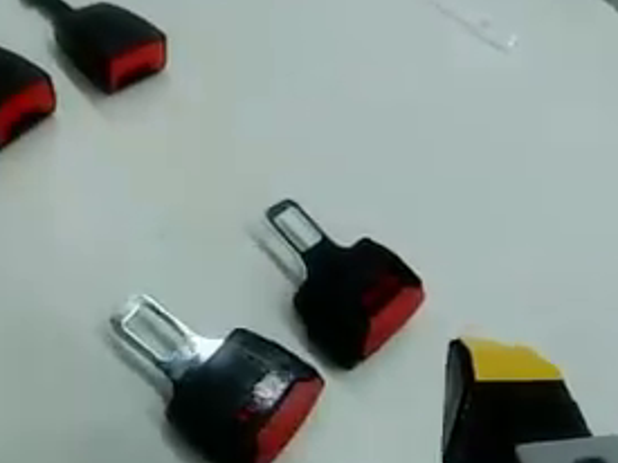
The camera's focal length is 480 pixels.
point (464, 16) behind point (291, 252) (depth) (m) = 0.33
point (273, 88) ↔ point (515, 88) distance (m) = 0.33
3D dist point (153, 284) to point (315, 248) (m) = 0.09
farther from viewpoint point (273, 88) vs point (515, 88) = point (515, 88)
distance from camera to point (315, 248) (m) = 0.26
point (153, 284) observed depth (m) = 0.23
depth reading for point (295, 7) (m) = 0.46
